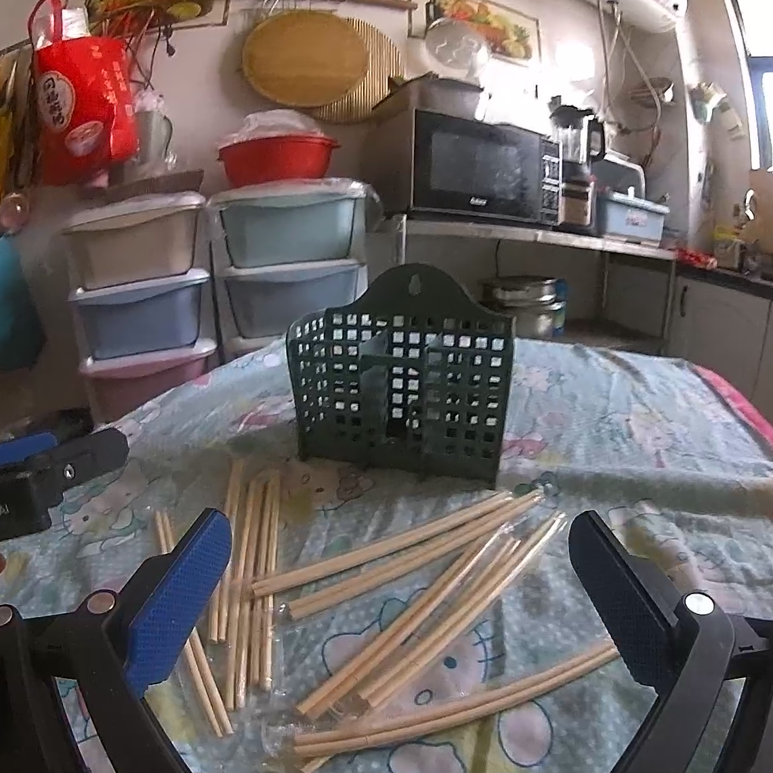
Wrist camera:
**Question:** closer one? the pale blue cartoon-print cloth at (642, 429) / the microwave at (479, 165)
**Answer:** The pale blue cartoon-print cloth.

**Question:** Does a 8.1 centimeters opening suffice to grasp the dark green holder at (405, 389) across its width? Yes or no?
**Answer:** No.

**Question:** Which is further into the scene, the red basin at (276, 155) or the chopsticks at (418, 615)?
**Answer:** The red basin.

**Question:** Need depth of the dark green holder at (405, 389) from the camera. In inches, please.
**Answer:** About 12 inches.

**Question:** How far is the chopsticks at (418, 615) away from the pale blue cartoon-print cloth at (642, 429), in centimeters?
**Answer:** About 33 centimeters.

